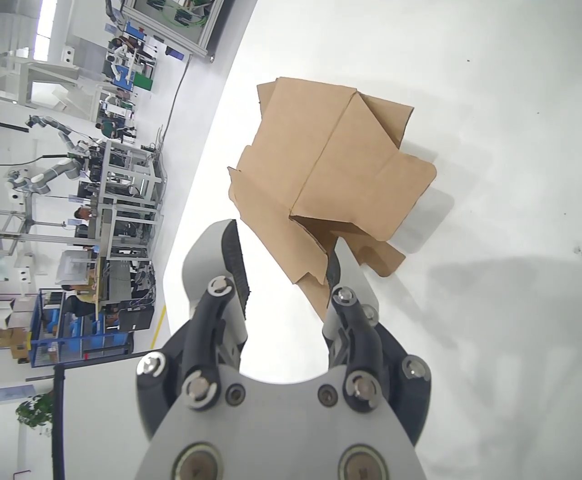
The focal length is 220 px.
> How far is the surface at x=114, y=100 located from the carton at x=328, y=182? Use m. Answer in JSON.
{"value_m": 7.745}
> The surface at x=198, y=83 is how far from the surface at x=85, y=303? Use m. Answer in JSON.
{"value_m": 3.862}
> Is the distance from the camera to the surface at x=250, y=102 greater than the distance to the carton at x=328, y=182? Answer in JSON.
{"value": true}
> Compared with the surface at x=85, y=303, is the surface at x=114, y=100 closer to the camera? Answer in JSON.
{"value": false}
